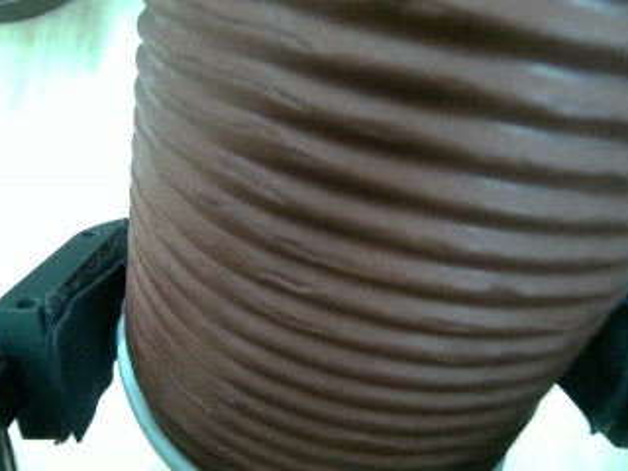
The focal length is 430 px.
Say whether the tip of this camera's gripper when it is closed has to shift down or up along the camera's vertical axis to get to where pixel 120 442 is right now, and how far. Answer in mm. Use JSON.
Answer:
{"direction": "down", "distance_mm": 71}

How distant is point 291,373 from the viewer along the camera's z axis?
0.05 metres

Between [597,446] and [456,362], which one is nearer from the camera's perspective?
[456,362]

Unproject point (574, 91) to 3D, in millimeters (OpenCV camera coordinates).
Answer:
(22, -12, 38)

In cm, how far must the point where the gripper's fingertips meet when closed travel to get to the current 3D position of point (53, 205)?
10.5

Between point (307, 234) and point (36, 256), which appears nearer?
point (307, 234)

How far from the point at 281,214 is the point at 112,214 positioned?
0.14 meters

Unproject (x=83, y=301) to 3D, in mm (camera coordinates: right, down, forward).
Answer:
(-35, 10, 61)

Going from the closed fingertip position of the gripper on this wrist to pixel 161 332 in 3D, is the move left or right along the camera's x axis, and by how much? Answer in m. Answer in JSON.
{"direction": "left", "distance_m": 0.018}

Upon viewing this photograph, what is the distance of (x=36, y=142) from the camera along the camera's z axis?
15.1 cm

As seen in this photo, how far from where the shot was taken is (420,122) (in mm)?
38

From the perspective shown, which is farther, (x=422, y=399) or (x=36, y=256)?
(x=36, y=256)

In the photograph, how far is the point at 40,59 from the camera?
15.2cm

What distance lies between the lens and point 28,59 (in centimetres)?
15.1

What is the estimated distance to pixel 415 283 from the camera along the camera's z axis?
4.3 centimetres

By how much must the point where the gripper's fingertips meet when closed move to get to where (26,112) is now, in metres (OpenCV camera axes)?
(-0.107, -0.054, 0.037)

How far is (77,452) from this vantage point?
0.15 m

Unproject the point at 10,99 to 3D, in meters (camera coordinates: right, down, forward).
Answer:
(-0.114, -0.052, 0.149)

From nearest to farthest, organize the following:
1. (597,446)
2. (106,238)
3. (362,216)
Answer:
(362,216) → (106,238) → (597,446)

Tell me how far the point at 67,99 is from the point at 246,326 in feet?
0.50

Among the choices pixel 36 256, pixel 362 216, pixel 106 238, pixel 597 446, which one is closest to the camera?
pixel 362 216

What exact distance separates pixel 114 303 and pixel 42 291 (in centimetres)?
1.5

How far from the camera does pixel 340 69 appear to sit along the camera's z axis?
0.121 feet

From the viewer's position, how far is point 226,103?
0.134 ft
